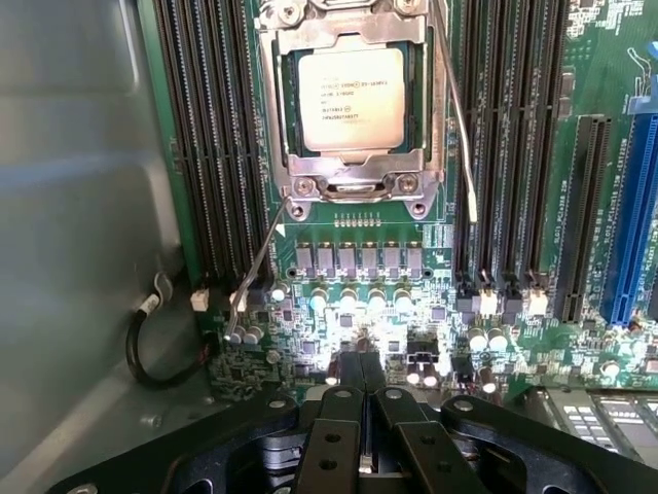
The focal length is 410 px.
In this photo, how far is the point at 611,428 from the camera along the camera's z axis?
18.0 cm

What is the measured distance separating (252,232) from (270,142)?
4.4cm

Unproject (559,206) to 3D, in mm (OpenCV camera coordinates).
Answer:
(101, -20, 175)

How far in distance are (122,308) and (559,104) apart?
20.0 cm

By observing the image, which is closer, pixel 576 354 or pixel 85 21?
pixel 85 21

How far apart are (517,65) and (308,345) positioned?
162mm

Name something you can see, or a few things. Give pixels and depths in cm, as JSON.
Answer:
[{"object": "grey case wall", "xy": [72, 207], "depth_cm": 14.3}, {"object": "cpu", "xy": [350, 101], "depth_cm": 16.5}, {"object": "green motherboard", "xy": [390, 297], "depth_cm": 20.1}]

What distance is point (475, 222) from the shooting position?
17.6 centimetres

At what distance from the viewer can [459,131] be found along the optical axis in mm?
166

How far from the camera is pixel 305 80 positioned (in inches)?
6.50

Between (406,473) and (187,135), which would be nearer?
(406,473)

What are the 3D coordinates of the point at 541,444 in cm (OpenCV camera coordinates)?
(4.5, 4.1, 8.5)

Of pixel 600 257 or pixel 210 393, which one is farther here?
pixel 210 393

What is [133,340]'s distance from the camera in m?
0.17

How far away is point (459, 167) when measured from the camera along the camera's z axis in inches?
6.81

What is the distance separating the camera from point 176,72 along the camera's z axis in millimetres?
175

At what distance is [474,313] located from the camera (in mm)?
197

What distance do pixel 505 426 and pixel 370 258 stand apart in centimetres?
10.6
